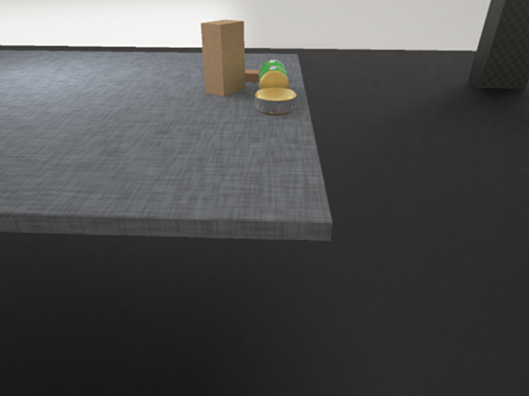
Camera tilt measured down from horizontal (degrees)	31
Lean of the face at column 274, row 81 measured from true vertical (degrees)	0
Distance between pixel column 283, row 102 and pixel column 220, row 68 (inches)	7.6
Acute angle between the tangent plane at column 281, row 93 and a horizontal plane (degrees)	1
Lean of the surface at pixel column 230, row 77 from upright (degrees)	0
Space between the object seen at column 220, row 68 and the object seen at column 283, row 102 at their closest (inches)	4.1
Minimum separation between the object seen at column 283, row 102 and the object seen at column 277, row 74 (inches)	0.5
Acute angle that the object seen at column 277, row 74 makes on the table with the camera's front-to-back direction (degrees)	1
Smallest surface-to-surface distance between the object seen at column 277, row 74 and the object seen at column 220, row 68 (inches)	1.3
